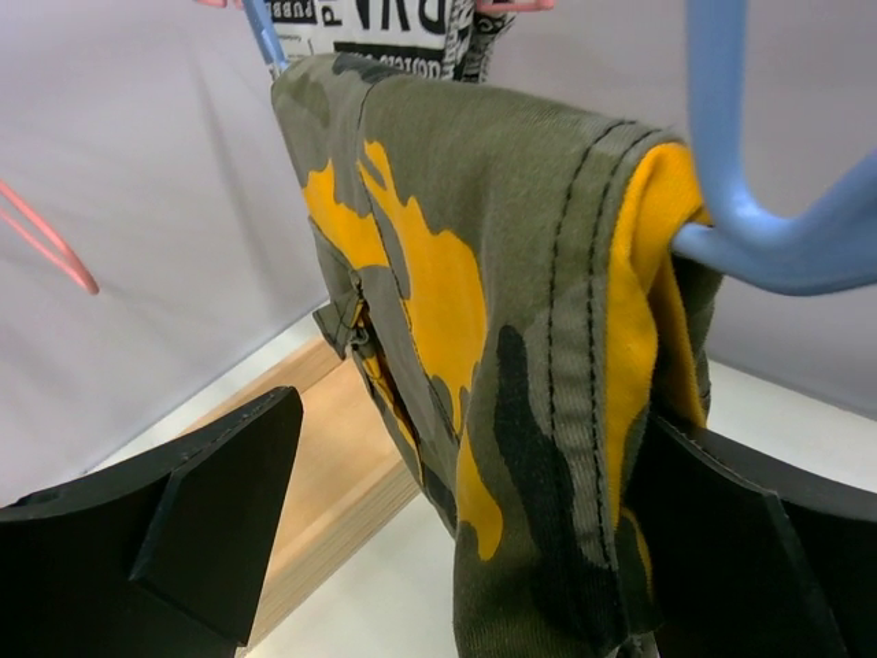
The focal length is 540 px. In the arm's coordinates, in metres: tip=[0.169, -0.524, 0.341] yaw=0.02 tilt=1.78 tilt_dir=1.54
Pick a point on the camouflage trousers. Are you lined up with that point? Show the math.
Camouflage trousers: pixel (466, 315)
Where the gripper would land, going straight down: (448, 398)
Error right in the picture ≈ 0.012 m
Error up in the picture ≈ -0.003 m
Picture right, in the arm's axes = (cos(yaw), sin(yaw)) = (cos(0.02), sin(0.02)) = (1.000, 0.020)
Picture up, in the arm's axes = (-sin(yaw), cos(yaw)) = (-0.020, 1.000)
Move = error right · picture right + error up · picture up = 0.012 · (1.000, 0.020) + (-0.003) · (-0.020, 1.000) = (0.012, -0.003) m
New position = tip + move = (0.169, -0.524) + (0.012, -0.003) = (0.181, -0.527) m
Length of the move = √(0.012² + (-0.003)²) = 0.012 m
Lined up (within 0.02 m)? 0.012 < 0.02, so yes
